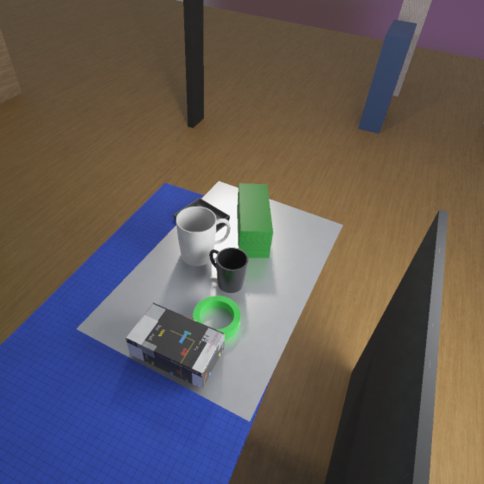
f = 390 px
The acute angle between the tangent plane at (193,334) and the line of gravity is 90°.
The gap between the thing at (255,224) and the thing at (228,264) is 5.1 cm.
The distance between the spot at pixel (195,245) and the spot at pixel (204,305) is 14.7 cm.
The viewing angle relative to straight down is 46°.
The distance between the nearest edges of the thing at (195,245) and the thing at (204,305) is 11.5 cm.
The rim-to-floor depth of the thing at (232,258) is 8.5 cm.
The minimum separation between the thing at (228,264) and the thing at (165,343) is 13.4 cm.
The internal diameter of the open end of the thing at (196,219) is 9.2 cm.
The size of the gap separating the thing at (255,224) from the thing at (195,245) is 2.3 cm.
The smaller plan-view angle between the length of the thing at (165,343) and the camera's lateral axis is 24°.
